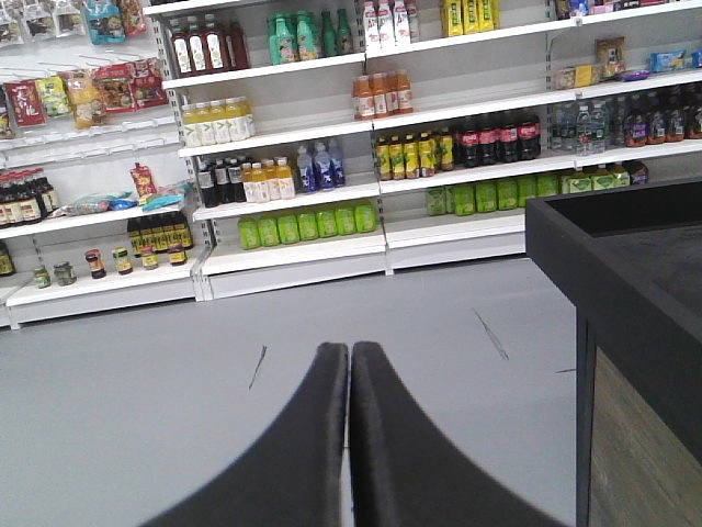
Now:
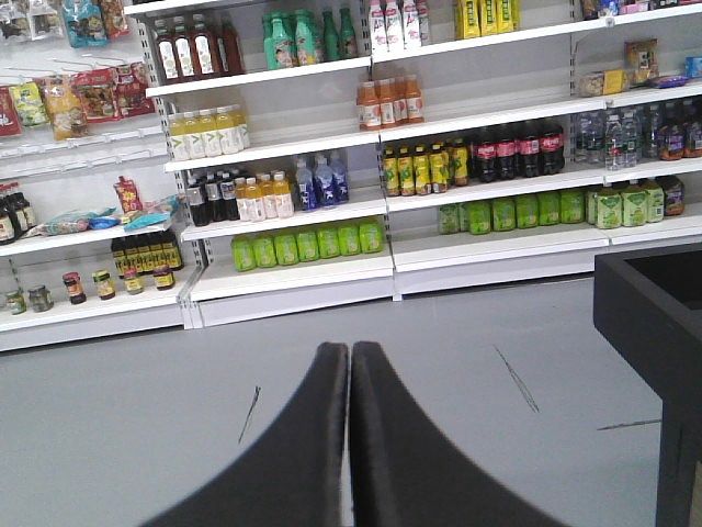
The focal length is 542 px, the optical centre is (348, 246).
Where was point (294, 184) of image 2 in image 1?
[295, 170]
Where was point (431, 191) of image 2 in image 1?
[420, 175]
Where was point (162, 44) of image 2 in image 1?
[177, 41]
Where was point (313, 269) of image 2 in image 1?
[312, 247]
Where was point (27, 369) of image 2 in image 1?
[55, 335]
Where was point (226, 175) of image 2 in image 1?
[234, 160]
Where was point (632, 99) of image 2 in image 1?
[600, 91]
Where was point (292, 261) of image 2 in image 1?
[293, 240]
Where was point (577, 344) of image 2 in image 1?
[546, 307]
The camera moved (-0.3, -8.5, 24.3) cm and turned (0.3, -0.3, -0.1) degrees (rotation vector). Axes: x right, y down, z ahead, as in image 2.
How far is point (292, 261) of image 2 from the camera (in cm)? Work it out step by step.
Match in image 1: (293, 240)
Lens distortion: small
Without the rotation = (293, 240) rotated by (-0.3, 0.3, 0.1) degrees = (296, 243)
Shift in y = 243 - 261 = -18 px
Pixels from centre = 243 - 246 = -3 px
Depth = (focal length · move down - pixels from centre · move ahead) / shift = (542 · (-8.5) - (-3) · 24.3) / (-18) = (-4607 - (-72.9)) / (-18) = -4534.1 / (-18) = 251.9 cm
